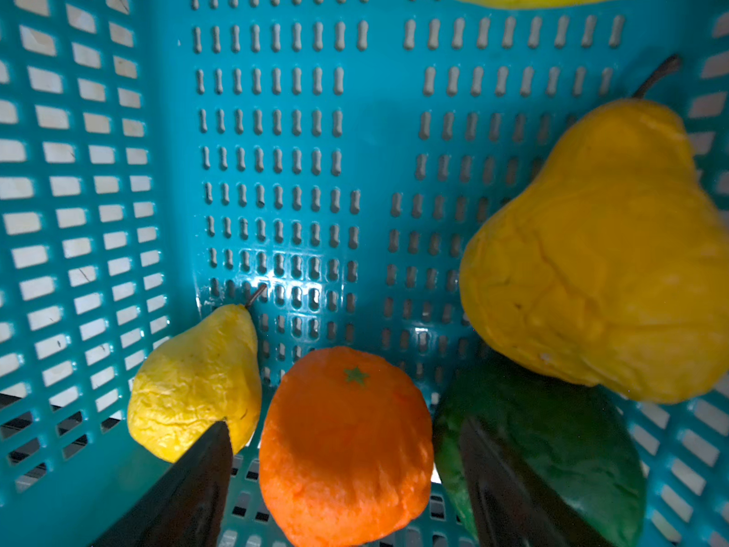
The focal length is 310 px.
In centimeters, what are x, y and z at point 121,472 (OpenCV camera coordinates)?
(-10.4, 8.0, 12.8)

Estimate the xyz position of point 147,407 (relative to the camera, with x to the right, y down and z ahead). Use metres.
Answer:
(-0.086, 0.049, 0.118)

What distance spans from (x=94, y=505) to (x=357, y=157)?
168 mm

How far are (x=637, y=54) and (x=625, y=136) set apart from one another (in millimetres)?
43

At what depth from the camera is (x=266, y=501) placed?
0.355 feet

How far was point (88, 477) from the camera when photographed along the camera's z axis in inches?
4.73

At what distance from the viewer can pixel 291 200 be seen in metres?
0.138

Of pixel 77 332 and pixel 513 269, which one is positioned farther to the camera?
pixel 77 332

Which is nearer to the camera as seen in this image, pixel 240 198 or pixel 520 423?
pixel 520 423

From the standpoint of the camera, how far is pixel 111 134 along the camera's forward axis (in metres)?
0.113

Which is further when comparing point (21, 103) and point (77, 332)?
point (77, 332)

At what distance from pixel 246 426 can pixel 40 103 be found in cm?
13.5

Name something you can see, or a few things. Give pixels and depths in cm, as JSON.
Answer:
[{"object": "orange", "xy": [342, 473], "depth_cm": 10.2}, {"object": "teal basket", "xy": [299, 141], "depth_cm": 13.1}]

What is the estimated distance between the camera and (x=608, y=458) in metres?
0.096

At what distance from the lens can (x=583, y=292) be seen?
7.8 centimetres

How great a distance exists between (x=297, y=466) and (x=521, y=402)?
7.6 cm

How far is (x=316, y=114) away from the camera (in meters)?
0.129

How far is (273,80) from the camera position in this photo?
4.95 inches
